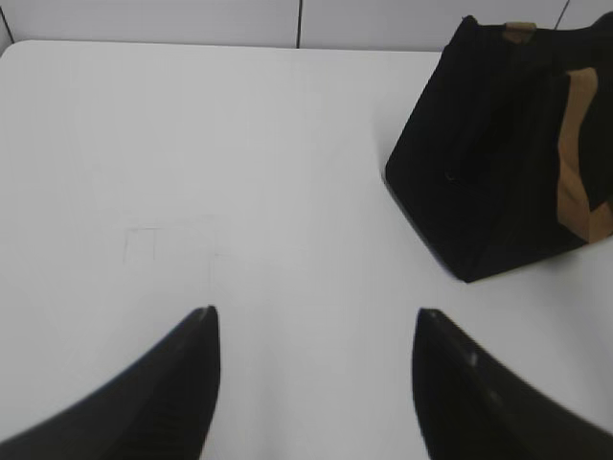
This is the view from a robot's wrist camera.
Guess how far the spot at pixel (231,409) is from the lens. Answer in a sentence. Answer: The depth is 0.351 meters.
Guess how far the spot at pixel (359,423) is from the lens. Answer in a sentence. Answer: The depth is 0.347 meters.
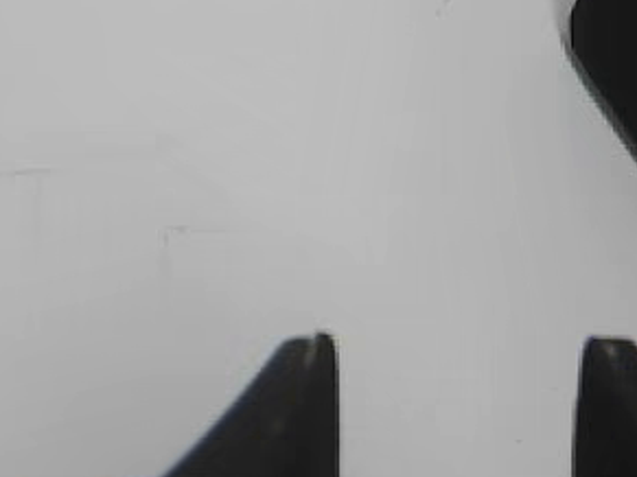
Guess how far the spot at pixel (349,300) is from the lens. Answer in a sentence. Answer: The depth is 0.429 meters.
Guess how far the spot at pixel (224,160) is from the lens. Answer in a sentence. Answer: The depth is 0.478 meters.
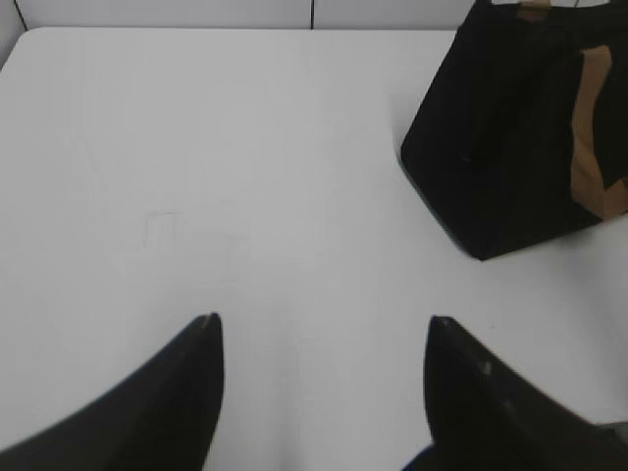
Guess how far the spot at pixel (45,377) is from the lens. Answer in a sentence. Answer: The depth is 0.360 meters.
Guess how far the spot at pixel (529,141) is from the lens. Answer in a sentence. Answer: The depth is 0.365 meters.
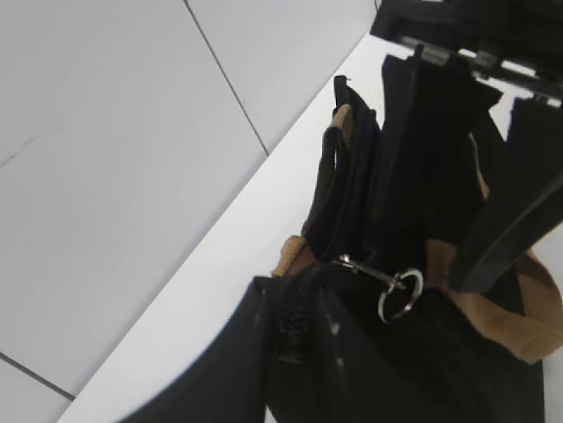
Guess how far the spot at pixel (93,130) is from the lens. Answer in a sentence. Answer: The depth is 0.406 meters.
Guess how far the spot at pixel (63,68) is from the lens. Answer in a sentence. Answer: The depth is 0.373 meters.
